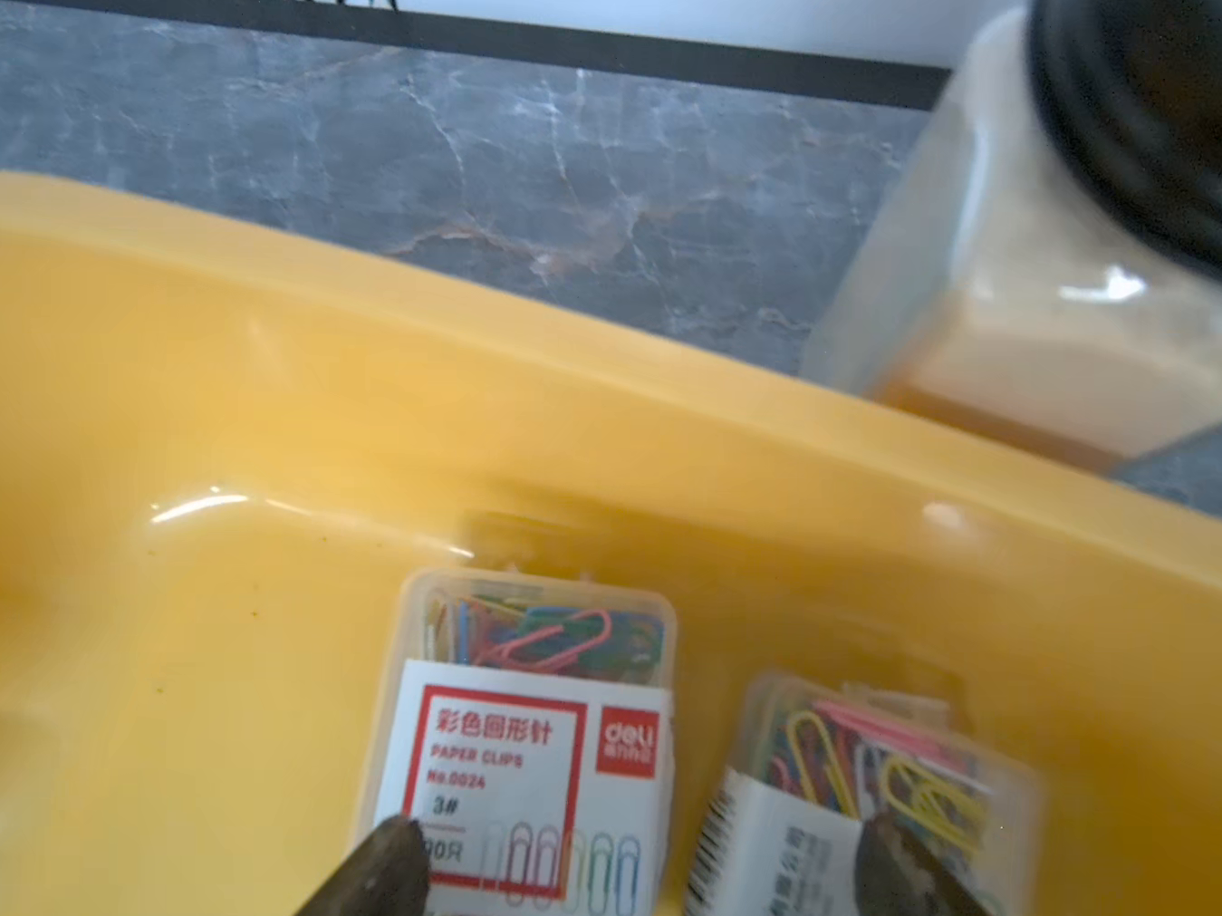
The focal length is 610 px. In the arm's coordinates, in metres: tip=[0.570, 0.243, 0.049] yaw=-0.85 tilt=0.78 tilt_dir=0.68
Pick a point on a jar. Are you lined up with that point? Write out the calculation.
Jar: pixel (1212, 147)
Going straight down, the gripper lands at: (643, 839)
Gap right in the image ≈ 0.042 m
Gap up in the image ≈ 0.060 m
Image right, in the arm's axes = (cos(yaw), sin(yaw)) = (cos(-0.85), sin(-0.85)) = (0.660, -0.751)
Image up, in the arm's axes = (-sin(yaw), cos(yaw)) = (0.751, 0.660)
Move = gap right × image right + gap up × image up = 0.042 × (0.660, -0.751) + 0.060 × (0.751, 0.660) = (0.073, 0.008) m
New position = tip + move = (0.570, 0.243) + (0.073, 0.008) = (0.643, 0.251) m
Length of the move = √(0.073² + 0.008²) = 0.073 m
Lined up (within 0.02 m)? 0.073 ≥ 0.02, so no
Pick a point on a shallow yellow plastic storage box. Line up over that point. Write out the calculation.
Shallow yellow plastic storage box: pixel (149, 426)
Going straight down, the gripper lands at: (643, 839)
Gap right in the image ≈ -0.090 m
Gap up in the image ≈ 0.063 m
Image right, in the arm's axes = (cos(yaw), sin(yaw)) = (cos(-0.85), sin(-0.85)) = (0.660, -0.751)
Image up, in the arm's axes = (-sin(yaw), cos(yaw)) = (0.751, 0.660)
Move = gap right × image right + gap up × image up = -0.090 × (0.660, -0.751) + 0.063 × (0.751, 0.660) = (-0.012, 0.109) m
New position = tip + move = (0.570, 0.243) + (-0.012, 0.109) = (0.558, 0.352) m
Length of the move = √((-0.012)² + 0.109²) = 0.110 m
Lined up before the move (within 0.02 m)? 0.110 ≥ 0.02, so no
